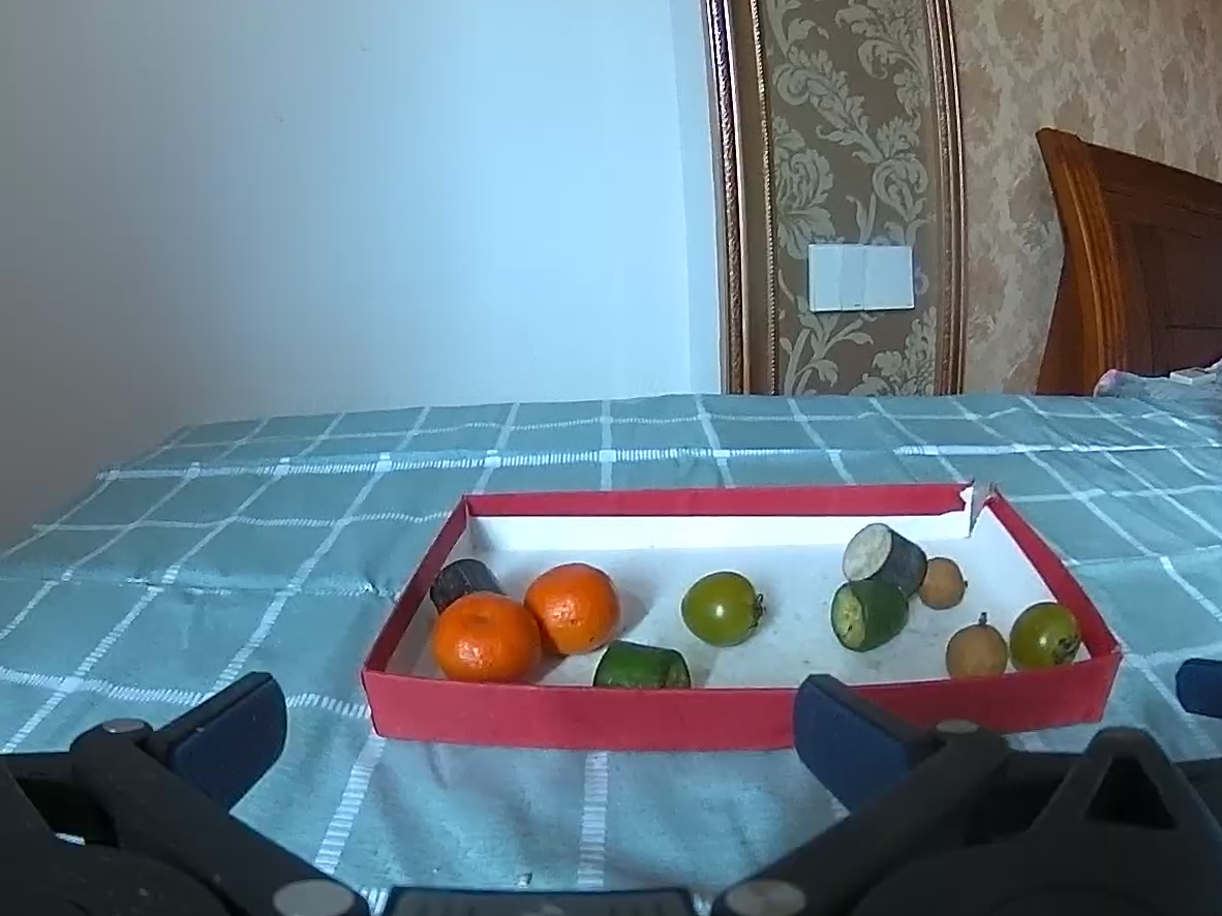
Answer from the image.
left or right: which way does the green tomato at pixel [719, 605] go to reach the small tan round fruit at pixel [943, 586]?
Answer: right
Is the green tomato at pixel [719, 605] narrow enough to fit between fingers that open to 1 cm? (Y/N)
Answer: N
